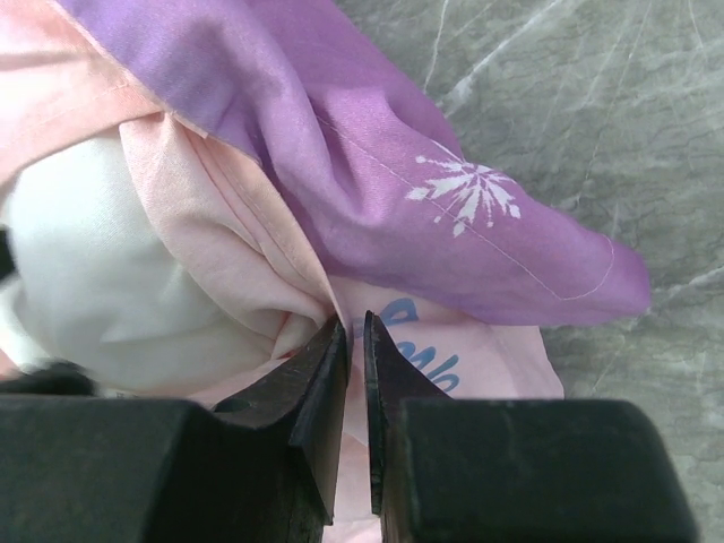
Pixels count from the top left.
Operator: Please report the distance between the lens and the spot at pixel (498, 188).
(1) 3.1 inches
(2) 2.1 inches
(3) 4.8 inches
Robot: 3
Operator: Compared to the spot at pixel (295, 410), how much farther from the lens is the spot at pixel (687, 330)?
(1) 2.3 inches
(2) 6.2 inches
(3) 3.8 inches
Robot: 2
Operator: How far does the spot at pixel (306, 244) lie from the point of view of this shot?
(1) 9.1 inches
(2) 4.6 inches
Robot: 2
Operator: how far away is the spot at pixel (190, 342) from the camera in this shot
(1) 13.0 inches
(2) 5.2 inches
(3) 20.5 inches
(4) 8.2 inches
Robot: 2
